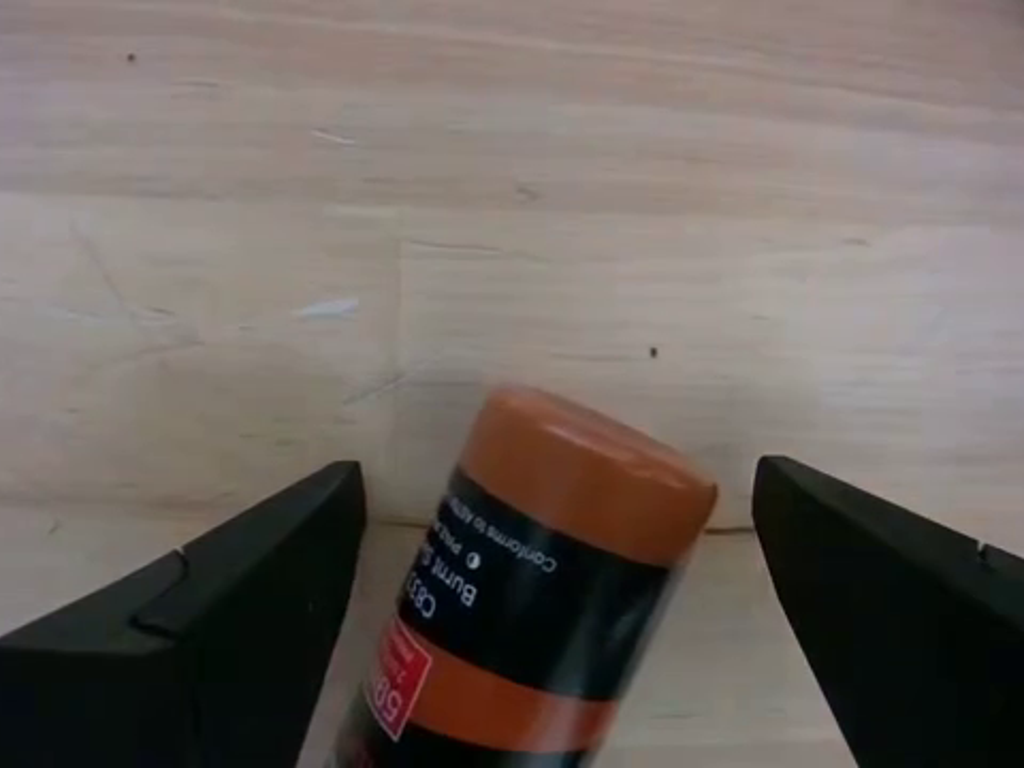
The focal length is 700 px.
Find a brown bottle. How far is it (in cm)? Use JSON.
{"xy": [545, 577], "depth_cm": 8.6}
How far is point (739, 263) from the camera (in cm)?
11.3
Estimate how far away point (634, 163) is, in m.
0.110
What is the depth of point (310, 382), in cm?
11.2
